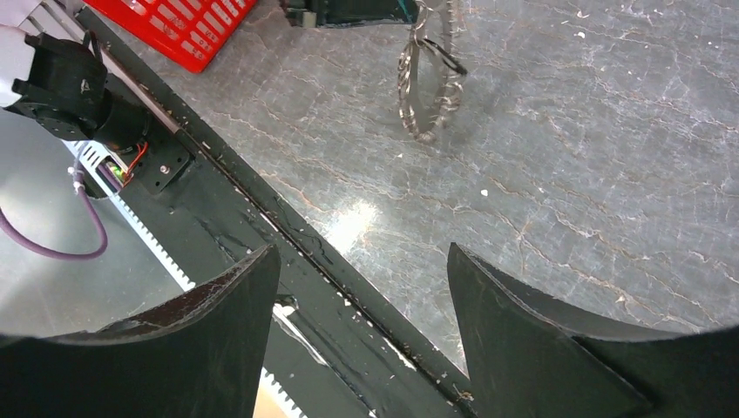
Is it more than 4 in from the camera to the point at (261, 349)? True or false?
True.
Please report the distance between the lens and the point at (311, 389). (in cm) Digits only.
38.0
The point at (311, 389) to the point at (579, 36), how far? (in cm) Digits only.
46.8
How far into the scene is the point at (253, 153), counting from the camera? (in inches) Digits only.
17.9
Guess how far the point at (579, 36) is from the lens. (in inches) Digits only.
15.8
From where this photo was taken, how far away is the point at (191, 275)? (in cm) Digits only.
43.3
